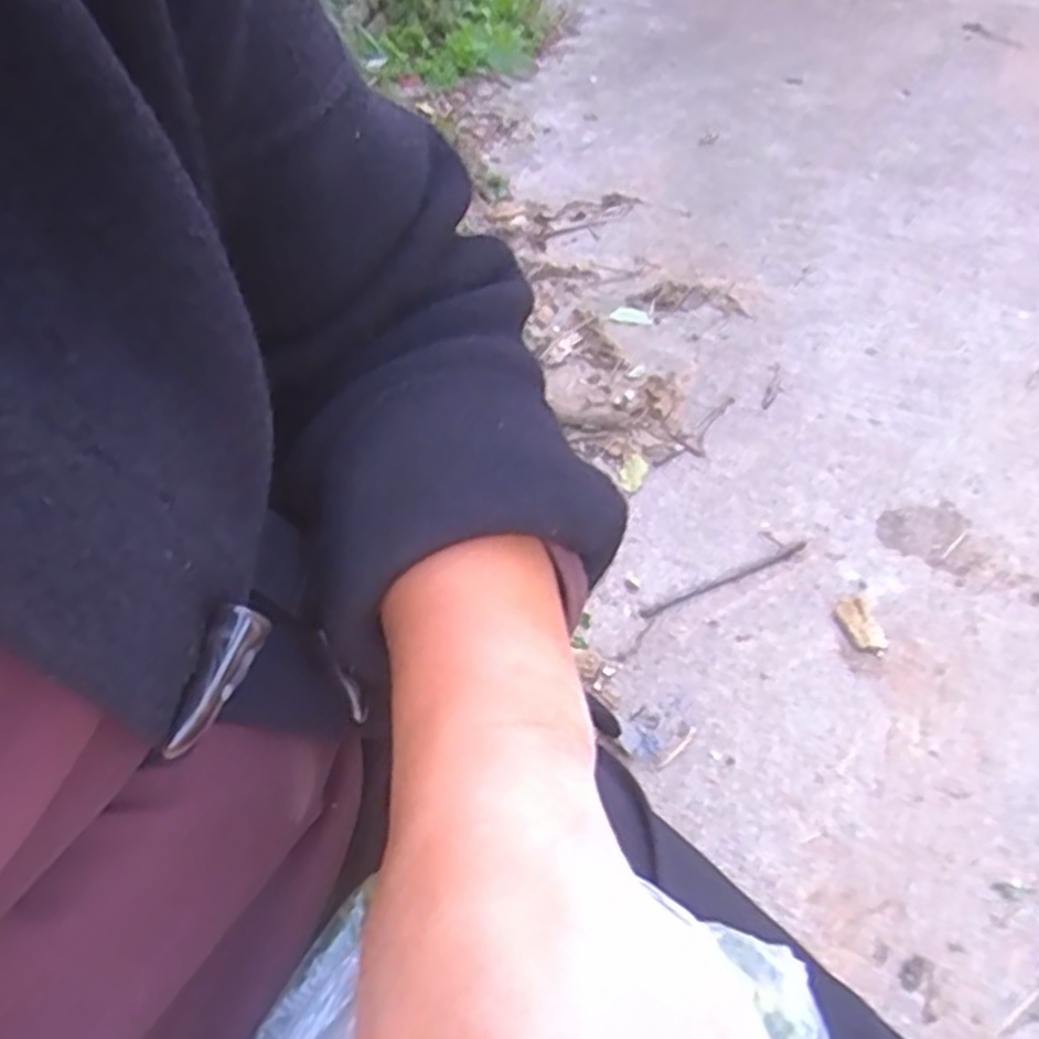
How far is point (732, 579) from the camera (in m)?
0.877
